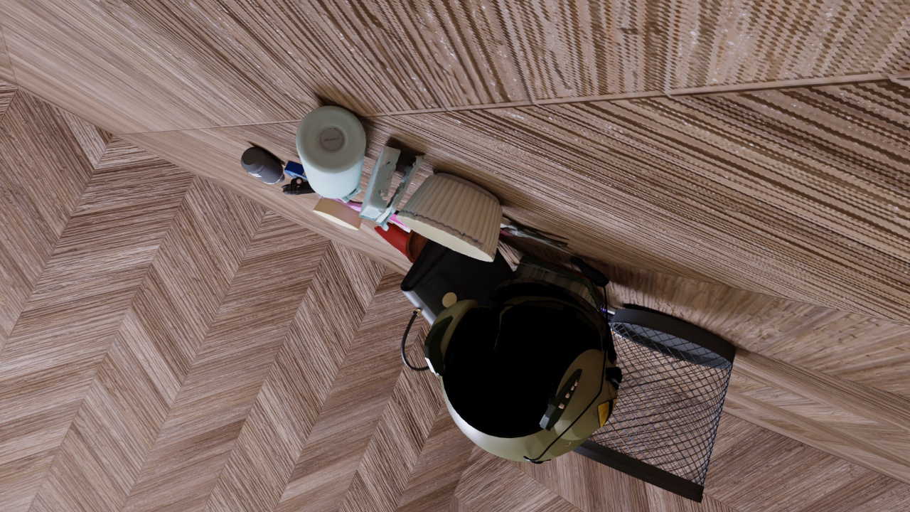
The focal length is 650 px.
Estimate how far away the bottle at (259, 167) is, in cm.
114.6
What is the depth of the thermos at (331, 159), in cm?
70.2
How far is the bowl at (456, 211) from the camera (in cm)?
70.6
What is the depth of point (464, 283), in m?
0.879
